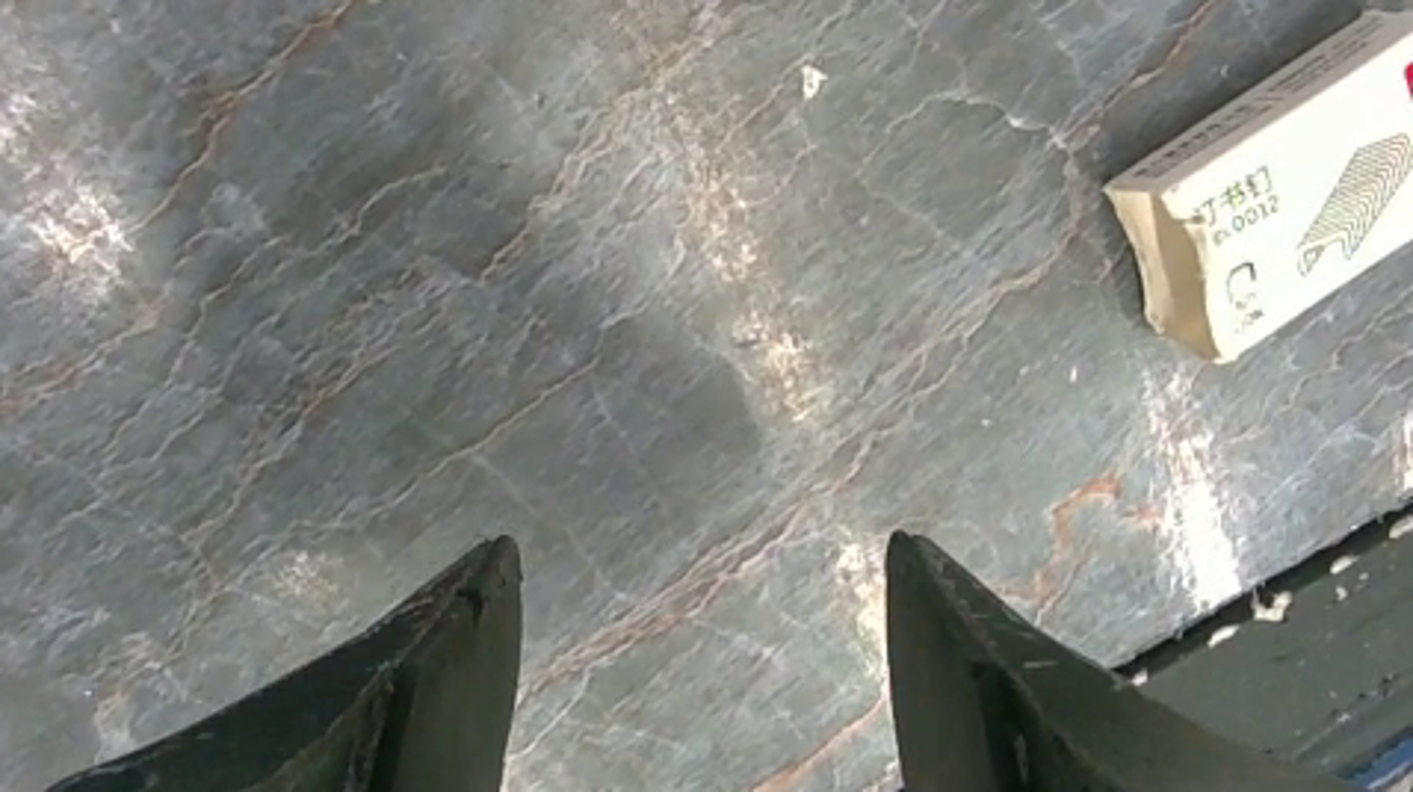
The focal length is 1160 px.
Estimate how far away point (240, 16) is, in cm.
12.9
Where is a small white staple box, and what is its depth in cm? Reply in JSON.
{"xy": [1358, 146], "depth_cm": 16.5}
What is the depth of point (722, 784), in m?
0.195
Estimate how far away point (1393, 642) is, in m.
0.238
